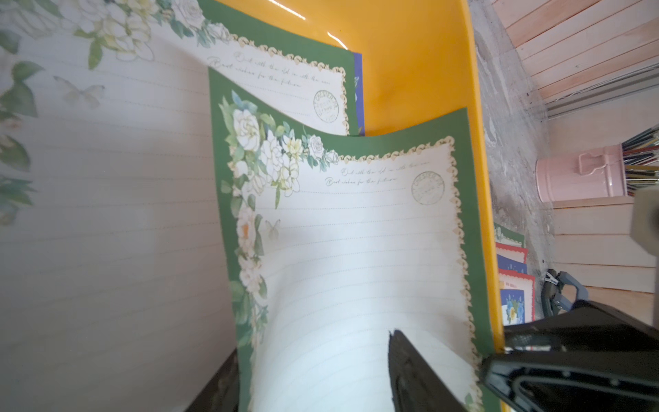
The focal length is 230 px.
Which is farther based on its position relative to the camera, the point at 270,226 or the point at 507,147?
the point at 507,147

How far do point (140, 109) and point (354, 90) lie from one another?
11.4cm

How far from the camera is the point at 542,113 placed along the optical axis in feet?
1.801

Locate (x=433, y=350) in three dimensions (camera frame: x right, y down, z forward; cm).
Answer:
(6.0, 7.2, 12.7)

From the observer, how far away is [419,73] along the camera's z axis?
129mm

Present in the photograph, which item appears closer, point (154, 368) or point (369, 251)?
point (154, 368)

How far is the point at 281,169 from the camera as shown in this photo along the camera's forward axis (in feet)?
0.391

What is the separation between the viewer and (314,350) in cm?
12.0

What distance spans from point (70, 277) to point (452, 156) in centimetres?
16.3

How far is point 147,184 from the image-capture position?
0.087 metres

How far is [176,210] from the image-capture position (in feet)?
0.303

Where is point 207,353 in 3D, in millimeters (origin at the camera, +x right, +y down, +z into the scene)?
(-50, 57, 98)

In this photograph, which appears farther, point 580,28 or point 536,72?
point 536,72

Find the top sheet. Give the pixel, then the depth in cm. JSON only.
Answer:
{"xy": [356, 249], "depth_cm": 14.1}

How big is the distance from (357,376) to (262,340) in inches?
2.58

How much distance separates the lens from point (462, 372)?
0.395 feet

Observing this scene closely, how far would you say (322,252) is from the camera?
12.9cm

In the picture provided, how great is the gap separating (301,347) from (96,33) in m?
0.146
